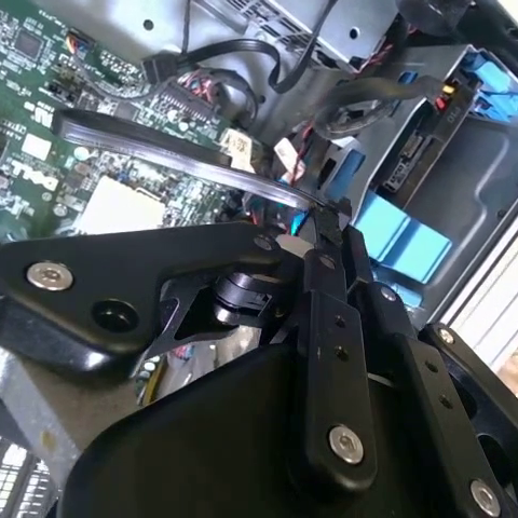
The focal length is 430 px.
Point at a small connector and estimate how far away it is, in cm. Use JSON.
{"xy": [160, 67], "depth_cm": 24.1}
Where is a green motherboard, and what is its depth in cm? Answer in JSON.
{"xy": [48, 178], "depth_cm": 27.0}
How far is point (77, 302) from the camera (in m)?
0.07
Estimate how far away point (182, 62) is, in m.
0.25
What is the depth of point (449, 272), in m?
0.23
